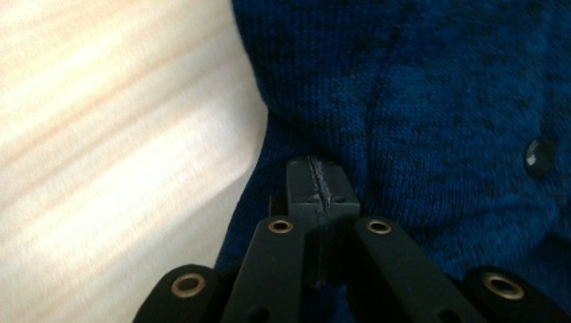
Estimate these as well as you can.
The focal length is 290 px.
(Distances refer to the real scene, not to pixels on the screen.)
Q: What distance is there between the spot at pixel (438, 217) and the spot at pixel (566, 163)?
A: 0.067 m.
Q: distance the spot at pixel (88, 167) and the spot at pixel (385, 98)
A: 0.112 m.
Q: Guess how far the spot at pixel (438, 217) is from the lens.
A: 0.096 m.
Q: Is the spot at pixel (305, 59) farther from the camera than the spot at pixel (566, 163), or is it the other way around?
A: The spot at pixel (566, 163).
